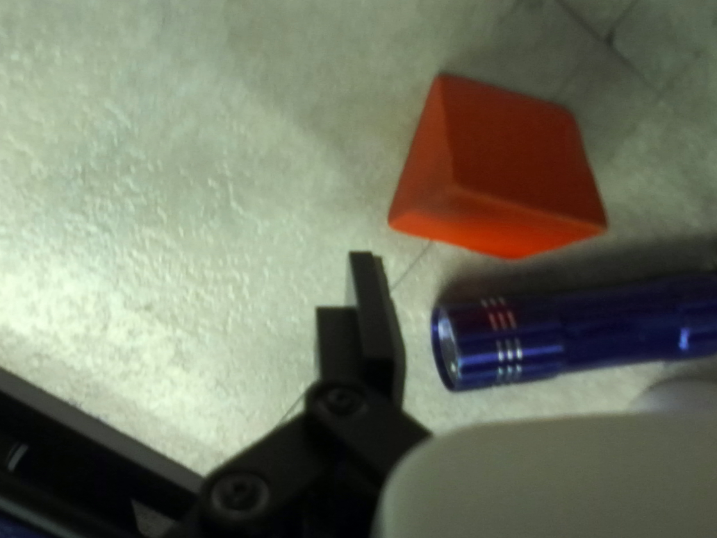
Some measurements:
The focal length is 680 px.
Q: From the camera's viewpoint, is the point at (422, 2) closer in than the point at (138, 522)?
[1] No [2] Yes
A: [2] Yes
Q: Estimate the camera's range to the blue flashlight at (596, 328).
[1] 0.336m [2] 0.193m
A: [2] 0.193m
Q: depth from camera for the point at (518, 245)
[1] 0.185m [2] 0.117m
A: [1] 0.185m
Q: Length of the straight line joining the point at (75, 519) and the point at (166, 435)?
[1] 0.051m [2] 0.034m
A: [2] 0.034m
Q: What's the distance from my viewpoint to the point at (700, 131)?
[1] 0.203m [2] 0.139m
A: [1] 0.203m
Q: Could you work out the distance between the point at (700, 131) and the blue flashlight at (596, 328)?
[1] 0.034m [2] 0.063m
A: [2] 0.063m
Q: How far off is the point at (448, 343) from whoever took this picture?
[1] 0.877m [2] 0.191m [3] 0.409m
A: [2] 0.191m
